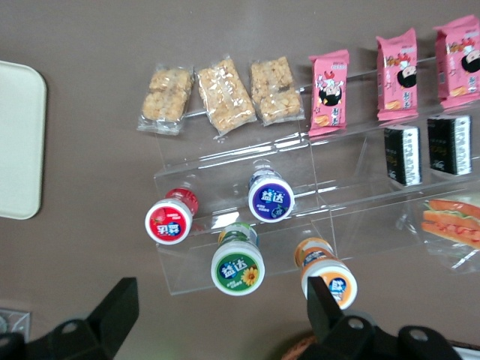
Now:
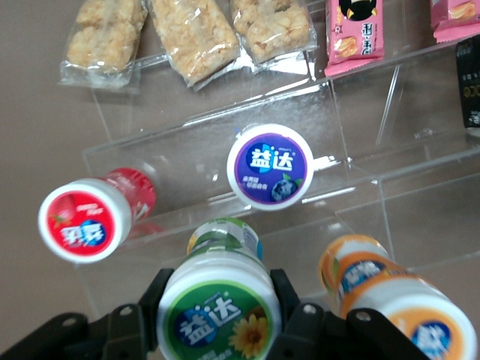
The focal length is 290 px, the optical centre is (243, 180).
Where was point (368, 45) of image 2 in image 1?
[335, 120]
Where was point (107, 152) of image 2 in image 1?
[158, 170]
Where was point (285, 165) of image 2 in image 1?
[279, 200]
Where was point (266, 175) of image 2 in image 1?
[269, 204]
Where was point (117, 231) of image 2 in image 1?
[187, 228]
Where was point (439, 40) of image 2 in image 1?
[380, 119]
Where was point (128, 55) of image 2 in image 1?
[182, 112]
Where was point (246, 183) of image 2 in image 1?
[258, 208]
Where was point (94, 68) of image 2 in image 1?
[161, 121]
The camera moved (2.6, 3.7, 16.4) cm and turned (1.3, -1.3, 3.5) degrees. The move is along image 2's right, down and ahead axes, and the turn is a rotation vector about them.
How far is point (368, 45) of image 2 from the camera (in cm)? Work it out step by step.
Same point in image 1: (335, 120)
Lens distortion: small
With the camera's turn undone = (335, 120) rotated by (-1.3, 1.3, -3.5) degrees = (338, 121)
Shift in y = 121 - 45 = 76 px
Pixels from centre = 121 - 180 = -59 px
Depth = (focal length × move down - pixels from centre × move ahead) / shift = (290 × 3.7 - (-59) × 16.4) / 76 = (1073 - (-967.6)) / 76 = 2040.6 / 76 = 26.8 cm
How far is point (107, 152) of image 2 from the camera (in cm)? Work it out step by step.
Same point in image 1: (158, 170)
Lens distortion: small
With the camera's turn undone = (158, 170) rotated by (-1.3, 1.3, -3.5) degrees = (165, 182)
Shift in x = 165 - 107 = 58 px
Pixels from centre = 165 - 243 = -78 px
Depth = (focal length × move right - pixels from centre × move ahead) / shift = (290 × 2.6 - (-78) × 16.4) / 58 = (754 - (-1279.2)) / 58 = 2033.2 / 58 = 35.1 cm
